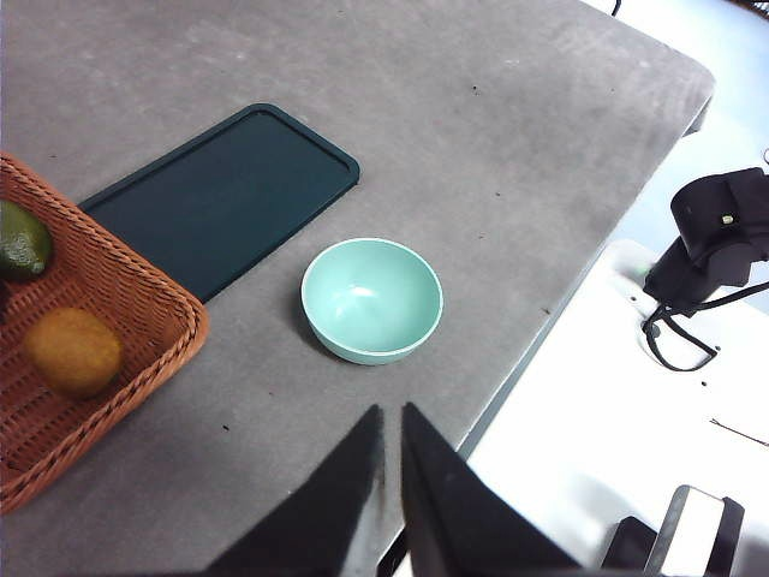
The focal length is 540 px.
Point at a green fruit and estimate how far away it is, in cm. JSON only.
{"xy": [25, 237], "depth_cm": 43.4}
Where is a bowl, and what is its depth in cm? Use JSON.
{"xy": [373, 295], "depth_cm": 51.7}
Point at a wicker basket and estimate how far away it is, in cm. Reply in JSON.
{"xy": [94, 275], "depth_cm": 45.5}
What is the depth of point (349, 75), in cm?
71.4
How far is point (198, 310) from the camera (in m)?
0.413
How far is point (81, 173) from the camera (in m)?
0.551
